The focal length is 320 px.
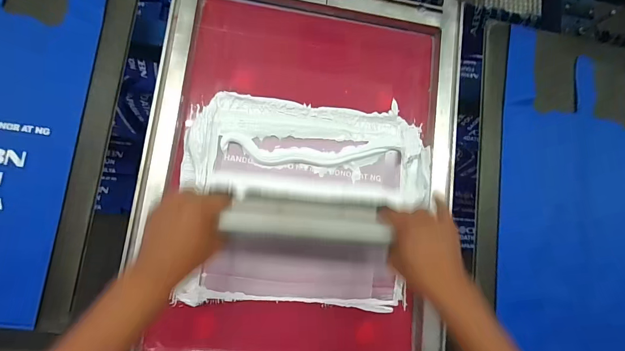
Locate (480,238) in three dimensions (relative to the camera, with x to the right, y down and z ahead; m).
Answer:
(0.282, 0.106, 0.536)

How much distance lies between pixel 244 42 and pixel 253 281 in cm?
38.0

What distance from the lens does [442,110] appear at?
1.725ft

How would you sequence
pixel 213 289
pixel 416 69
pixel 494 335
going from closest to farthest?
1. pixel 494 335
2. pixel 213 289
3. pixel 416 69

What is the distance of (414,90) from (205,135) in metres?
0.358

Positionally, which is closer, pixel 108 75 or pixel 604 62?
pixel 108 75

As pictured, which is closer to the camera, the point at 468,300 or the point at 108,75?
the point at 468,300

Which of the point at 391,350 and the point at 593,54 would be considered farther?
the point at 593,54

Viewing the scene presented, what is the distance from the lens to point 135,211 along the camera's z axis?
451 millimetres

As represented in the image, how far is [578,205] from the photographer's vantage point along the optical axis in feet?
1.864

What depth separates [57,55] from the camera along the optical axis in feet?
1.708

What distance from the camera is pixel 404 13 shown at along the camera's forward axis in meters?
0.541

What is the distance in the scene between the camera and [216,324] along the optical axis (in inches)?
20.27

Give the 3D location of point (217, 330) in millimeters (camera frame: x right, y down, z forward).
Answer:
(-152, 249, 513)

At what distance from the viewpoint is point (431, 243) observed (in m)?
0.368

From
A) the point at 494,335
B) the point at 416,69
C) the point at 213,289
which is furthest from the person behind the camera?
the point at 416,69

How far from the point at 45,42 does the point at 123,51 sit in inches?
5.12

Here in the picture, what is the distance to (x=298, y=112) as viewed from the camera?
52.1 centimetres

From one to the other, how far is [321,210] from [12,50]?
1.779 feet

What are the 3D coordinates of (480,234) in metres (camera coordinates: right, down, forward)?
(0.282, 0.099, 0.538)

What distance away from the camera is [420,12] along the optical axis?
0.541 m

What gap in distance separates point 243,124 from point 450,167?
1.110 feet

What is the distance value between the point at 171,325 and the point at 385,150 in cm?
43.2
